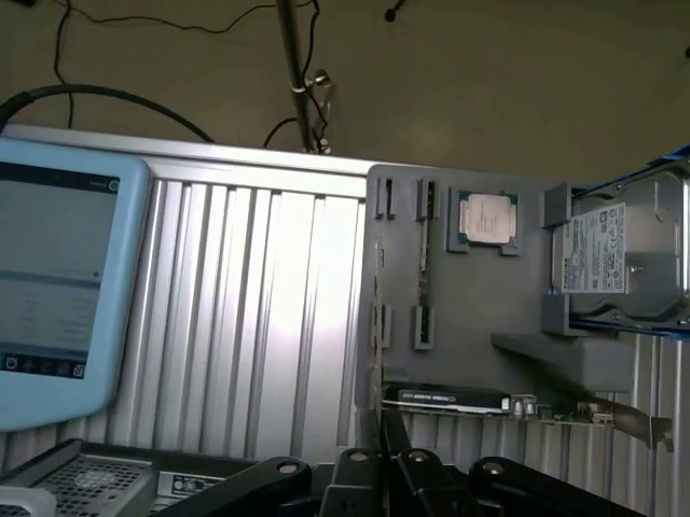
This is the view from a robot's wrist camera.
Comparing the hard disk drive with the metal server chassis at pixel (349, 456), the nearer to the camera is the metal server chassis.
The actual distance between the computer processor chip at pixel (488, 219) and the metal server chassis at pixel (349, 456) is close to 30.0 cm.
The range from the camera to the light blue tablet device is 34.3 cm.
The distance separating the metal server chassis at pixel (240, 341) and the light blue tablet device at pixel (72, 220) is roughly 17.0 cm.
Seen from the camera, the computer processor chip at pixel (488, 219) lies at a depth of 36.7 cm.
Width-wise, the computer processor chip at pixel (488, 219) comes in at 5.1 cm.
